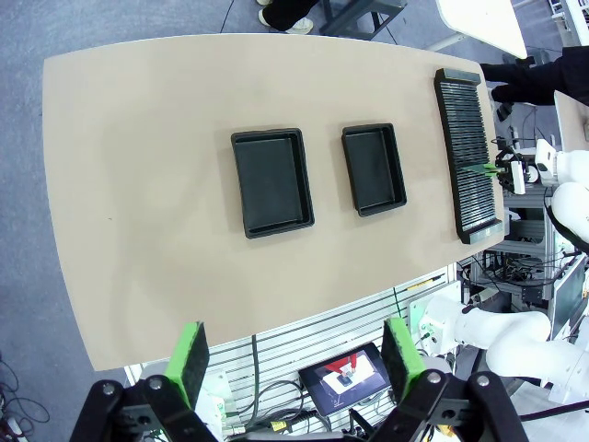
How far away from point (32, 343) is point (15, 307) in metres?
0.189

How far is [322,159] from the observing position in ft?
2.202

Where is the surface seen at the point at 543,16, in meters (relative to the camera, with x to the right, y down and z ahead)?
(3.310, -2.779, 2.814)

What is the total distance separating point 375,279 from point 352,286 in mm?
62

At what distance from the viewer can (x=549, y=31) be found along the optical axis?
286.2 cm

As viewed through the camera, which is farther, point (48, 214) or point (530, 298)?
point (530, 298)

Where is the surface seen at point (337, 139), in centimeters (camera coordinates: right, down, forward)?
(9.1, -18.2, 68.2)

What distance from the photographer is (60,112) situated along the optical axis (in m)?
0.459

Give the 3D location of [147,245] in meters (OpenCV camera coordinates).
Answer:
(-0.257, 0.035, 0.545)

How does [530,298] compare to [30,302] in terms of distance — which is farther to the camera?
[530,298]

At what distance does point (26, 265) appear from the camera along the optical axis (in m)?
1.093

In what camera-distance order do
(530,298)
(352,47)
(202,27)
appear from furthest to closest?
(530,298), (202,27), (352,47)

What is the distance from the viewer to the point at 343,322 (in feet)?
2.893

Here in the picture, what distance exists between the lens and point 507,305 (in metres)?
2.397

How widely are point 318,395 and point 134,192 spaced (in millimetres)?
647

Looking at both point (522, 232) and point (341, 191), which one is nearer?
point (341, 191)

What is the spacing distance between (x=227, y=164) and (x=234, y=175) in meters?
0.024

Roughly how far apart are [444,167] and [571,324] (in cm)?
182.7

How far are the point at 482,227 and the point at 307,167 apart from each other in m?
0.565

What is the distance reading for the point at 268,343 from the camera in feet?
2.628

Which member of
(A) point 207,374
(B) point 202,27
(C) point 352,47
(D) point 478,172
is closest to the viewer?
(C) point 352,47

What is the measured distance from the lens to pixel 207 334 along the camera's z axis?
596mm

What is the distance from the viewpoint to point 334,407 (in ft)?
2.465
